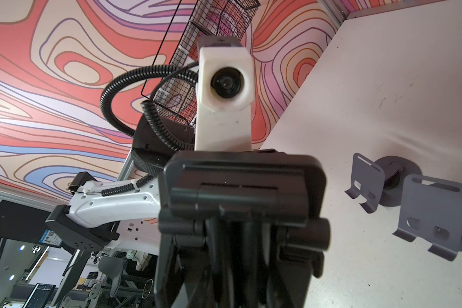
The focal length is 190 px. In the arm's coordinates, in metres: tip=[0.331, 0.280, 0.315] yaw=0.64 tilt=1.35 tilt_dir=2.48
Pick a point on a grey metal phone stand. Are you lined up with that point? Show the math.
Grey metal phone stand: pixel (434, 204)
Where the gripper would land if lowered vertically: (244, 275)
Gap right in the picture ≈ 0.077 m
Gap up in the picture ≈ 0.101 m
Picture right, in the arm's axes = (cos(yaw), sin(yaw)) = (cos(0.64), sin(0.64)) = (0.802, 0.597)
Picture up, in the arm's axes = (-sin(yaw), cos(yaw)) = (-0.597, 0.802)
Move = gap right × picture right + gap up × picture up = 0.077 × (0.802, 0.597) + 0.101 × (-0.597, 0.802) = (0.001, 0.127) m
Goal = tip + move = (0.331, 0.280) + (0.001, 0.127) = (0.332, 0.407) m
Distance to move = √(0.001² + 0.127²) = 0.127 m
Lined up (within 0.02 m)? 0.127 ≥ 0.02, so no
